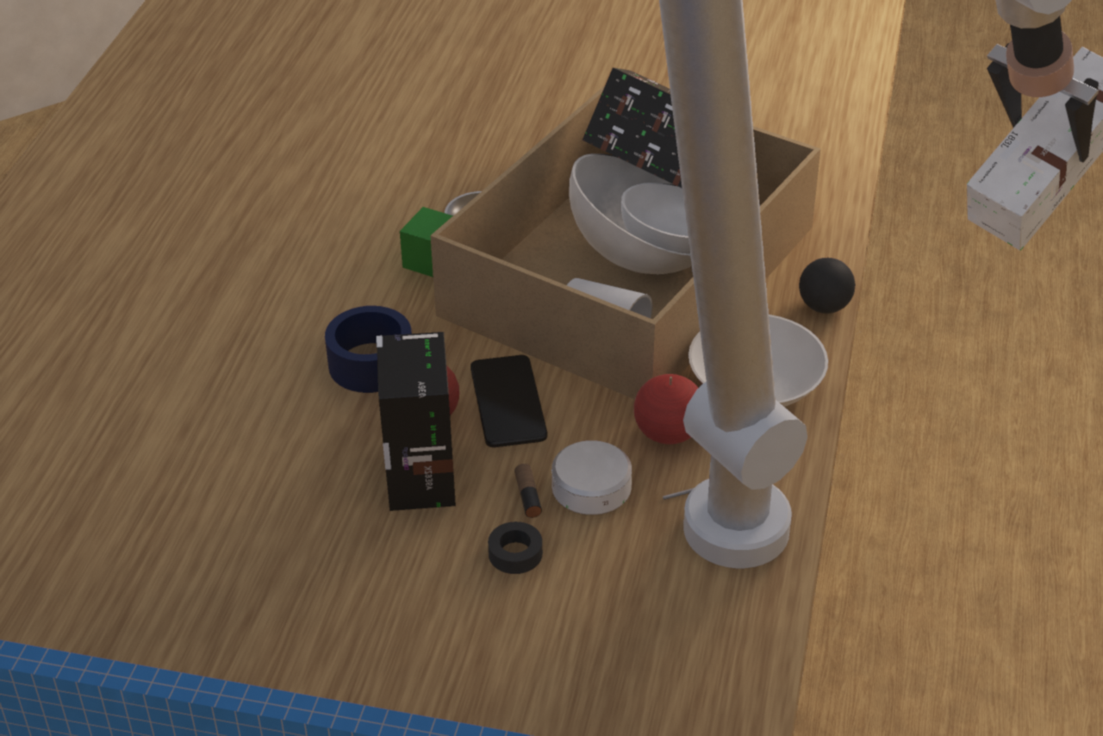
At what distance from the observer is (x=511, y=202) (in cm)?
217.1

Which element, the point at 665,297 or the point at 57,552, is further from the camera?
the point at 665,297

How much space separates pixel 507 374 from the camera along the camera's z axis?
2031mm

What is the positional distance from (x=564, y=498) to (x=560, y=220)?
51.3 centimetres

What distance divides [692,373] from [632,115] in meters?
0.336

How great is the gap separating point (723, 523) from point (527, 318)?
1.222 ft

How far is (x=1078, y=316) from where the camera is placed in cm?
350.6

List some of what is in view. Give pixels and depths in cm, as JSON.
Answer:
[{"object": "box", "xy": [1035, 164], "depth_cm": 175.9}]

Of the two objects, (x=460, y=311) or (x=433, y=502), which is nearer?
(x=433, y=502)

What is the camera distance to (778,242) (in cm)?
216.4

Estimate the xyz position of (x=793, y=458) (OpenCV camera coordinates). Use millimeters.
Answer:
(239, 89, 1751)

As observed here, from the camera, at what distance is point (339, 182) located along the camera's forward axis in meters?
2.336

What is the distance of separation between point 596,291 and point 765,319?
44.0 centimetres

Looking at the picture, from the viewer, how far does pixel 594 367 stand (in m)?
2.017

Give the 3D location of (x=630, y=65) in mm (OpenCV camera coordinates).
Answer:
(113, -435, 2550)

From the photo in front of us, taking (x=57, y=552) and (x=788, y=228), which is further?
(x=788, y=228)

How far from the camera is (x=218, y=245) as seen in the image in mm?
2235

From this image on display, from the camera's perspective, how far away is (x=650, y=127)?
7.026 feet
